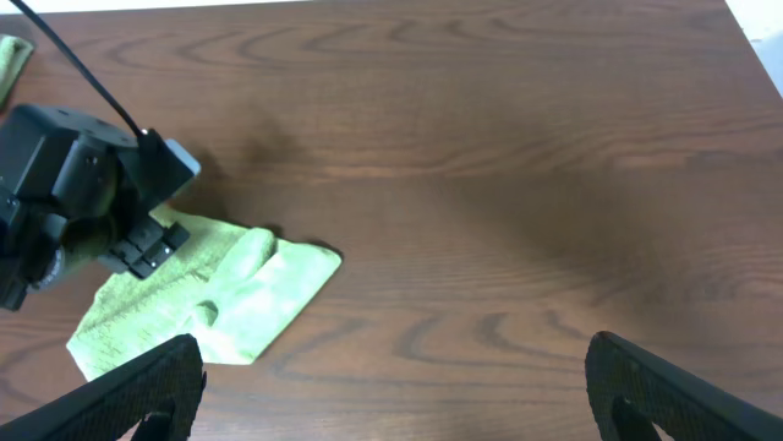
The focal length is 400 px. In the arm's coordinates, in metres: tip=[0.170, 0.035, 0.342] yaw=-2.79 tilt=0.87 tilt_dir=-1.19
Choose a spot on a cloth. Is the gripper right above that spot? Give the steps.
Cloth: pixel (229, 289)
Going straight down, the gripper lands at: (398, 396)
Error right in the image ≈ -0.183 m
Error up in the image ≈ 0.103 m
Image right, in the arm's axes = (cos(yaw), sin(yaw)) = (cos(-2.79), sin(-2.79)) = (-0.939, -0.344)
Image up, in the arm's axes = (-sin(yaw), cos(yaw)) = (0.344, -0.939)
Move = error right × image right + error up × image up = -0.183 × (-0.939, -0.344) + 0.103 × (0.344, -0.939) = (0.207, -0.034) m
Target = tip + move = (0.170, 0.035) + (0.207, -0.034) = (0.377, 0.001) m
Length of the move = √(0.207² + (-0.034)²) = 0.210 m
Lined up (within 0.02 m)? 0.210 ≥ 0.02, so no
